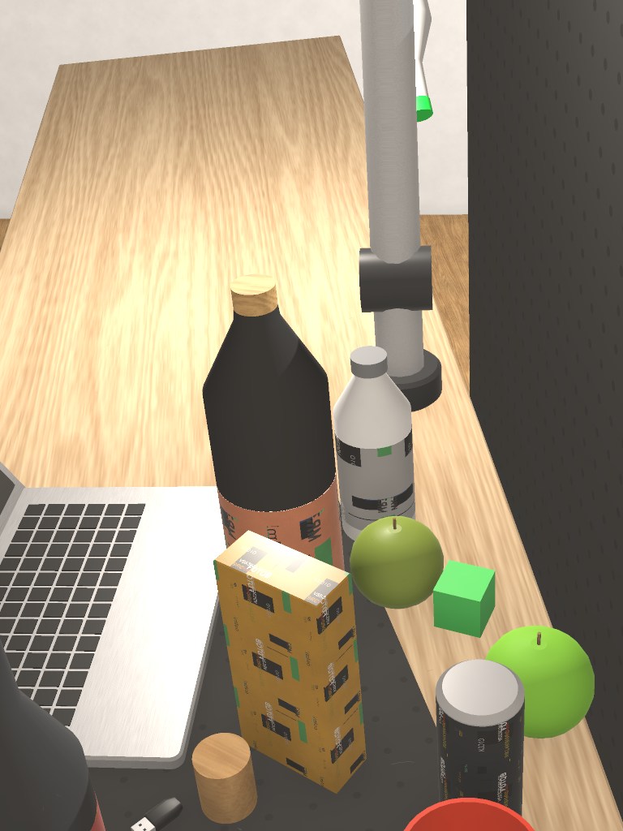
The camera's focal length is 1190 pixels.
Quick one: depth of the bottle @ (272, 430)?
About 0.798 meters.
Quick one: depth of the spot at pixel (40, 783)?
About 0.592 meters.
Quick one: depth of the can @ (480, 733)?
About 0.696 meters.
